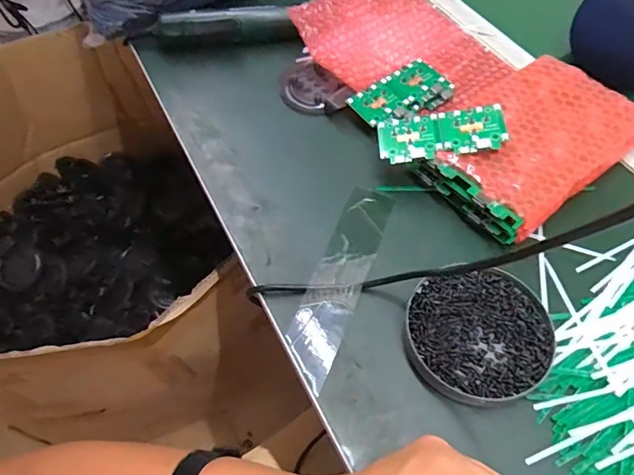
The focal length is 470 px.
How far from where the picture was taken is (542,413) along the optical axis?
354 millimetres

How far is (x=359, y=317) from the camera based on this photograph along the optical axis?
15.51 inches

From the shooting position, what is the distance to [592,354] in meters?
0.374

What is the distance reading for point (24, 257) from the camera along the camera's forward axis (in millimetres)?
902

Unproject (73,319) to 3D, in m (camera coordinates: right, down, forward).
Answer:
(-0.462, 0.155, 0.885)

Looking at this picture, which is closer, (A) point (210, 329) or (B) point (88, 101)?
(A) point (210, 329)

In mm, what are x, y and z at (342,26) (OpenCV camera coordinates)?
(30, -250, 555)

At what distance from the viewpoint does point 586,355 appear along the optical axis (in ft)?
1.229

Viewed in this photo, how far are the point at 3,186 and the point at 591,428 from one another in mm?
1026

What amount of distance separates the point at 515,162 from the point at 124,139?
83.9 centimetres

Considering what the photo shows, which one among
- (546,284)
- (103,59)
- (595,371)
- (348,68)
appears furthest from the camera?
(103,59)

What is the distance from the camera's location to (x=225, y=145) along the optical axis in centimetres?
50.4

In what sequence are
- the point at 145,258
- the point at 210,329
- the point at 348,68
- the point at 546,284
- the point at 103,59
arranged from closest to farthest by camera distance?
the point at 546,284 → the point at 348,68 → the point at 210,329 → the point at 103,59 → the point at 145,258

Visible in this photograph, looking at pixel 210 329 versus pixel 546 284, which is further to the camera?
pixel 210 329

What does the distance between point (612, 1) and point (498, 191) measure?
310 millimetres

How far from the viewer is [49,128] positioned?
0.926 metres

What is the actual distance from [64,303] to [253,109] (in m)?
0.603

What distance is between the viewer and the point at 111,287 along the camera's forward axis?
3.046 ft

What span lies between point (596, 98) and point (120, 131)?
0.891 m

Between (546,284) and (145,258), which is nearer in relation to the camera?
(546,284)

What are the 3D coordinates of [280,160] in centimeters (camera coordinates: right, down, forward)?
(-3.9, -8.3, 50.1)

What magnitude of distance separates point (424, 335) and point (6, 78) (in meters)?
0.801

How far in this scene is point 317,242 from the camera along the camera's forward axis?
44.2 cm
